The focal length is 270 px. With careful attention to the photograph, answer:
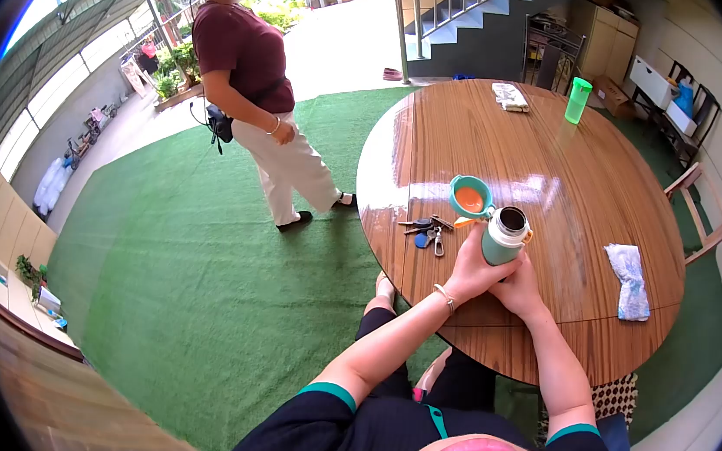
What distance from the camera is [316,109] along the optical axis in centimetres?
206.9

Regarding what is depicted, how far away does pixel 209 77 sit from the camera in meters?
0.57

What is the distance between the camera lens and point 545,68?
42.65 inches

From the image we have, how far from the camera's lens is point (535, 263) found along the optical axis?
0.45 meters

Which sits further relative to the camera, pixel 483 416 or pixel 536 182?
pixel 536 182

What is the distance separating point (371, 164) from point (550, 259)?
0.48m

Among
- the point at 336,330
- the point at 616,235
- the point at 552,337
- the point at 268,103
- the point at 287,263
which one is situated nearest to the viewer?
the point at 552,337

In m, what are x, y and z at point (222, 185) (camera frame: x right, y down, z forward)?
(-1.076, -0.311, 1.849)

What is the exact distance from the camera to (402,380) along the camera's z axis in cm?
58.5

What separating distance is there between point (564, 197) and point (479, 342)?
0.41 meters

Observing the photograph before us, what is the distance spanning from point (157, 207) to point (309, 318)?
178.3cm

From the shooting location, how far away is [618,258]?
0.38 metres

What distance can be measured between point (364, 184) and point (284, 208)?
0.83 meters

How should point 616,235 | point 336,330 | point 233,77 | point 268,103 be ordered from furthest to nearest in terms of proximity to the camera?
point 336,330
point 268,103
point 233,77
point 616,235

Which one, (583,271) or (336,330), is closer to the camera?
(583,271)

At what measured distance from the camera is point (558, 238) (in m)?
0.46

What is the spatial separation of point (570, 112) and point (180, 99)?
4.67 m

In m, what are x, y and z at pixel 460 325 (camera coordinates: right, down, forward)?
(0.170, 0.173, 0.416)

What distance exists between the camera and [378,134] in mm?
725

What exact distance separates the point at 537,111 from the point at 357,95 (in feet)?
5.48

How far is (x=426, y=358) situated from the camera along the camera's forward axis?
3.402ft

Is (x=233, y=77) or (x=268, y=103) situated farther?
(x=268, y=103)

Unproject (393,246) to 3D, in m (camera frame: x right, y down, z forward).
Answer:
(0.064, 0.042, 0.529)
